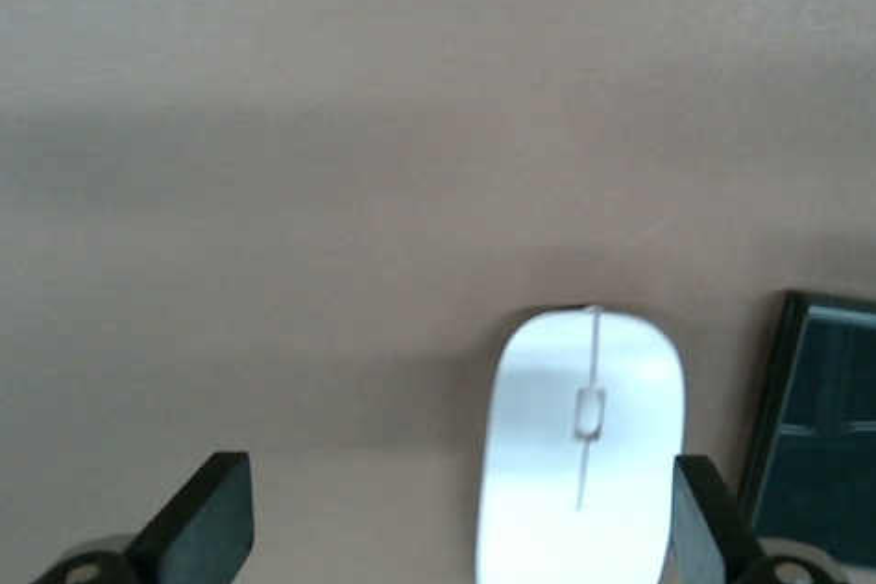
Moving straight along its axis, the tool tip reaches the level of the mouse at [584, 427] after 54 mm.
The side-to-side move that centers the gripper on the mouse at [584, 427] is 34 mm to the right.
